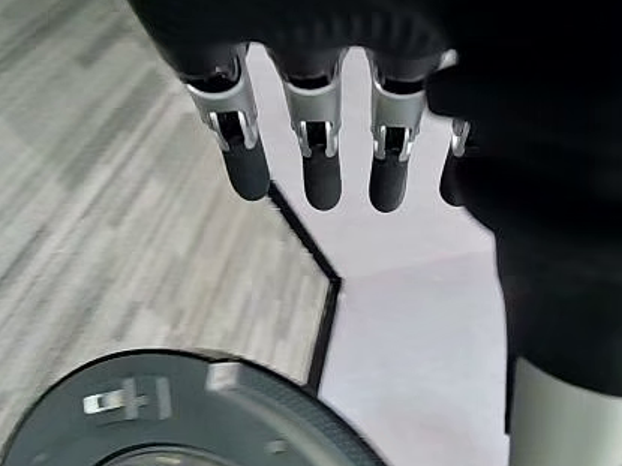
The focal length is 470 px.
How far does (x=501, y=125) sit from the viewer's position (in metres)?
0.062

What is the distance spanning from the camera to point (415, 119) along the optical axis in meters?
0.148

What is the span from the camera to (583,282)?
61 mm

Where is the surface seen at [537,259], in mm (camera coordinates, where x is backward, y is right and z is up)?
(-64, 33, -4)

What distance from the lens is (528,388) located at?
0.079 m

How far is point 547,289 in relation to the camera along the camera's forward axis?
0.066 metres

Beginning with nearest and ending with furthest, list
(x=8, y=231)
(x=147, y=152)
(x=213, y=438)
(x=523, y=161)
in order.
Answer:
1. (x=523, y=161)
2. (x=213, y=438)
3. (x=8, y=231)
4. (x=147, y=152)

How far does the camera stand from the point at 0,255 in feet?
2.220

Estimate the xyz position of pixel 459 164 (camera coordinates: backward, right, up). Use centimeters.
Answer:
(-7.6, 2.4, 1.1)

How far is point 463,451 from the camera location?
90.0 cm

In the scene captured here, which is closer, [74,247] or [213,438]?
[213,438]

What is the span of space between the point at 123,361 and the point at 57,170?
0.552 m

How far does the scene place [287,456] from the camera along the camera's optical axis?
253 millimetres

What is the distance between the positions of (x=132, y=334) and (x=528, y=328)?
2.672ft

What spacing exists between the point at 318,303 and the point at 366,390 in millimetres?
321

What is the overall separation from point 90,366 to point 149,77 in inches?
30.62

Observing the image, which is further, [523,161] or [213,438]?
[213,438]

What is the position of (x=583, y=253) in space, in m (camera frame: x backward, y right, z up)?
(-0.058, 0.036, -0.003)

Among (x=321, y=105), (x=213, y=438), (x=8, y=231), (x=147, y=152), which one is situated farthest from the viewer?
(x=147, y=152)

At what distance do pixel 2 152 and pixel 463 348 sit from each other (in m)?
0.941

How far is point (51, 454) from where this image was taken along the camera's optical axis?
0.355 m

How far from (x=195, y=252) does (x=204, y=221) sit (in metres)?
0.079

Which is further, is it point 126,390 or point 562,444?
point 126,390
